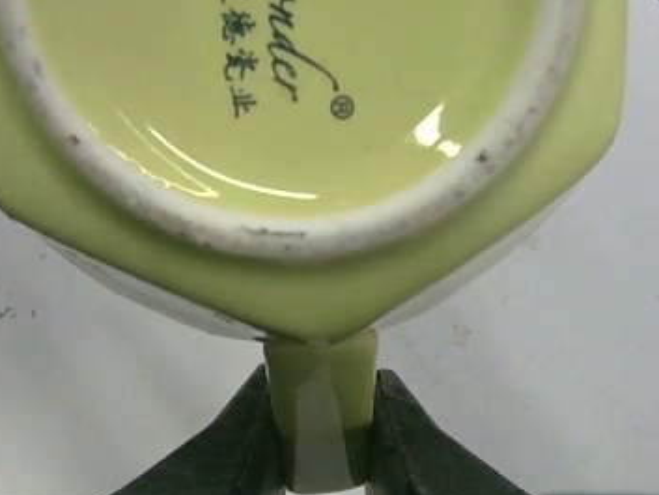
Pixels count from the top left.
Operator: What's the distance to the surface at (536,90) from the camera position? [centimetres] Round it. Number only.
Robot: 8
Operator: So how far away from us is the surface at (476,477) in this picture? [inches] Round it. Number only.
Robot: 3
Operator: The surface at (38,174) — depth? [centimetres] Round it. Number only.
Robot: 8
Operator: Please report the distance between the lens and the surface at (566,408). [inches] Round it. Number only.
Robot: 18
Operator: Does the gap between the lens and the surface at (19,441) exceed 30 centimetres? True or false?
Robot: True.
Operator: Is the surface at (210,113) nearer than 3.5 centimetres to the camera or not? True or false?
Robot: False.
